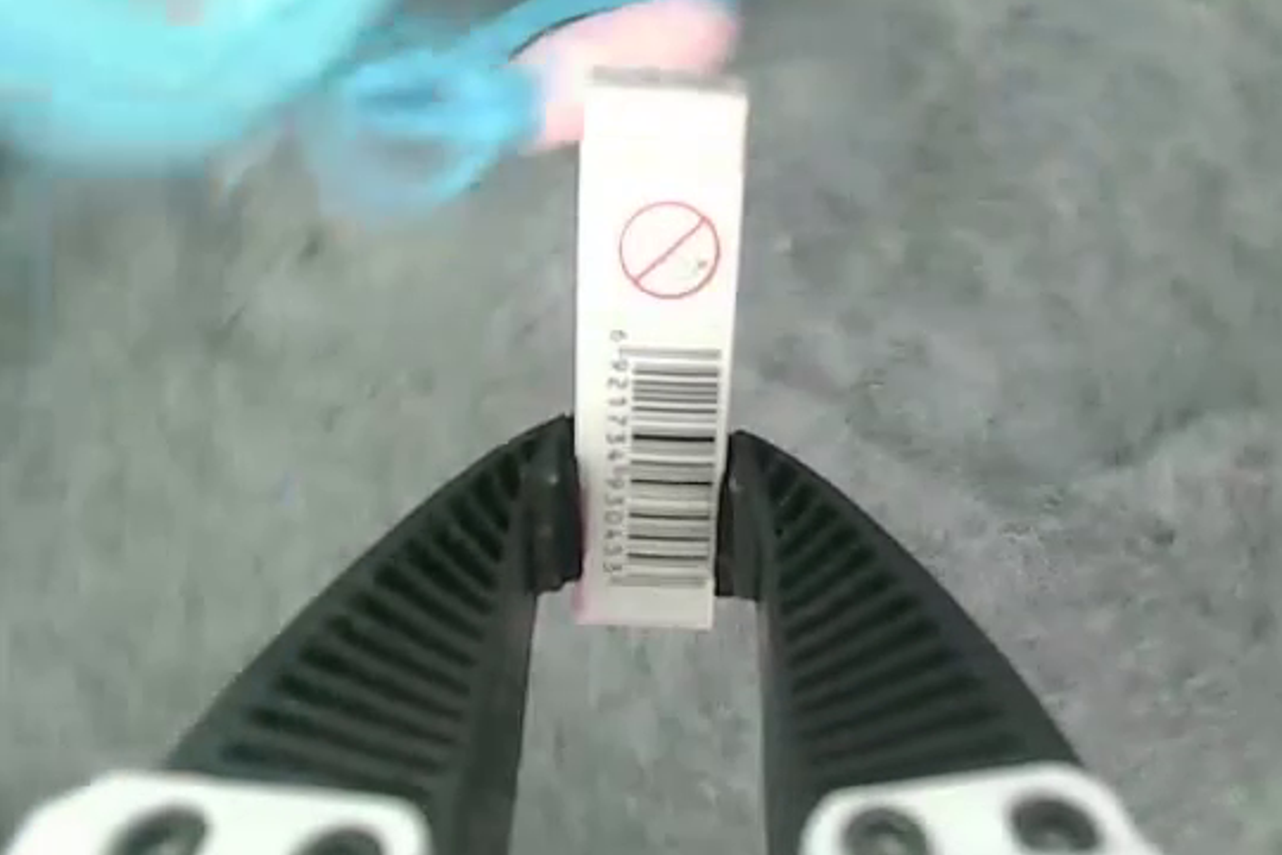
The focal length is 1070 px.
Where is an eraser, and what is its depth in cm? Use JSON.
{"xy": [656, 319], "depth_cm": 11.9}
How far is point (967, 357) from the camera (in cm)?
21.6
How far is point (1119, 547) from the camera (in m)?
0.226
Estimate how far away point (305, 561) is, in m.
0.221
